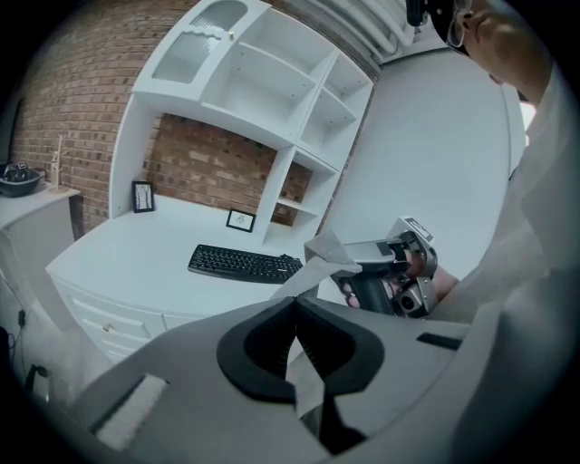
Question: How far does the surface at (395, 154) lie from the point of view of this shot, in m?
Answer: Around 0.728 m.

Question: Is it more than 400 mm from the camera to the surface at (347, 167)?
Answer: Yes

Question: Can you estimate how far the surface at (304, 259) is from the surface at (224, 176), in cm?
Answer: Roughly 67.3 cm.

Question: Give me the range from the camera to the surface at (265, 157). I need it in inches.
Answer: 31.0 in from the camera.

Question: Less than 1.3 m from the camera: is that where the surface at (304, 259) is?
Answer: Yes

